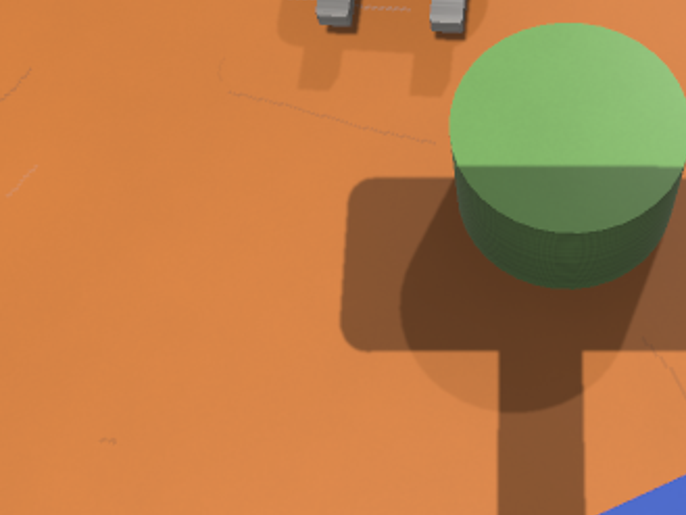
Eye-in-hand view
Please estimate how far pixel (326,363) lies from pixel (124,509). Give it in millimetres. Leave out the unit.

42

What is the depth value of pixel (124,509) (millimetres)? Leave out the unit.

194

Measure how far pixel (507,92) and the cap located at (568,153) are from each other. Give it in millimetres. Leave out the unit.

16

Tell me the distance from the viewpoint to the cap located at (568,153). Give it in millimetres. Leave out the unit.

182

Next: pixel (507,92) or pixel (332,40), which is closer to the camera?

pixel (507,92)

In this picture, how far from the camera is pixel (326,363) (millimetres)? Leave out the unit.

199

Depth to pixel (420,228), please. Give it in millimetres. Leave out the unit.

208

